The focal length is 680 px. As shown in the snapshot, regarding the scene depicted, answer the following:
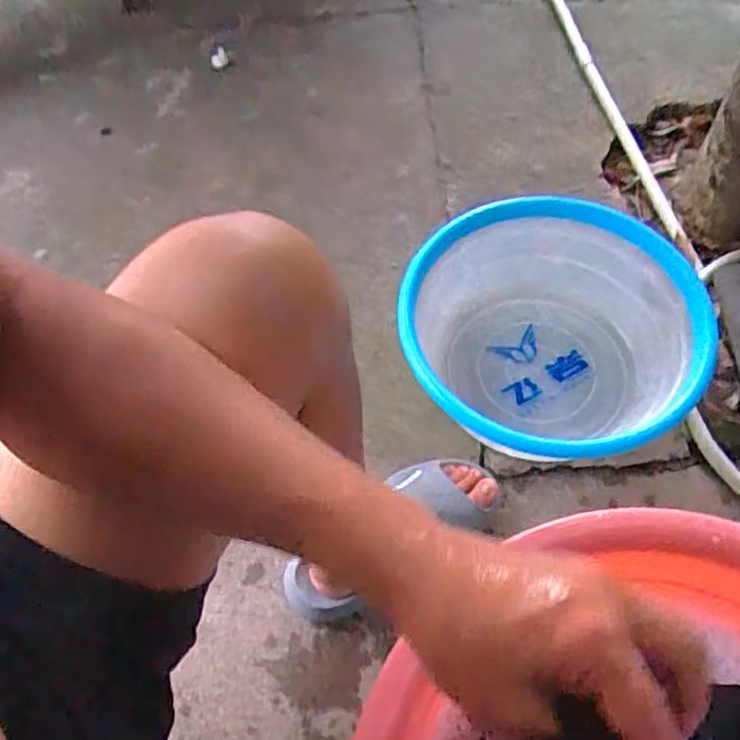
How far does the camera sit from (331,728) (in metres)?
0.721

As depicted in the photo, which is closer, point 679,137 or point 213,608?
point 213,608

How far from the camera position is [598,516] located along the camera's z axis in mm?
523

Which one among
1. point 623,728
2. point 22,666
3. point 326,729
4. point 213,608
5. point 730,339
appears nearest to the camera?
point 623,728

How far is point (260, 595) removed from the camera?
0.807 m

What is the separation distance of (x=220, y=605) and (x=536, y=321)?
0.606 m

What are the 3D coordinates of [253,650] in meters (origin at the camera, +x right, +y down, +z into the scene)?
(-0.136, 0.331, 0.773)

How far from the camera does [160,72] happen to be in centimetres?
128.3

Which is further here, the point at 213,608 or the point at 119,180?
the point at 119,180

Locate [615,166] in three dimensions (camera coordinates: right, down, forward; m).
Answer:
(0.439, -0.359, 1.226)

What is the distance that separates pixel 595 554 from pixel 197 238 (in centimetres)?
38.4

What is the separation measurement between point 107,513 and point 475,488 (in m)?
0.539

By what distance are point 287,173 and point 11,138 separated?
0.465m

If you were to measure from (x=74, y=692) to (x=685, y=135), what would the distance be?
1278 mm

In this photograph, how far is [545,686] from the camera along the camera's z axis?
0.275 m

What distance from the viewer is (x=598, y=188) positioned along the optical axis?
3.877ft

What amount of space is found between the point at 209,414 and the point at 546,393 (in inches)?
27.19

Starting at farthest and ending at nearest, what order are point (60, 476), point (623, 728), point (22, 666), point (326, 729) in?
point (326, 729), point (22, 666), point (60, 476), point (623, 728)

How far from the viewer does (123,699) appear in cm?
40.9

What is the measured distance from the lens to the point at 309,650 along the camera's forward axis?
0.771 meters

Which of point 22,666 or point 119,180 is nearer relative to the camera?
point 22,666

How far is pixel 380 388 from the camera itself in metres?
0.965

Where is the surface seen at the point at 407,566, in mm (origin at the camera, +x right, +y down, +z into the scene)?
(16, 86, 288)
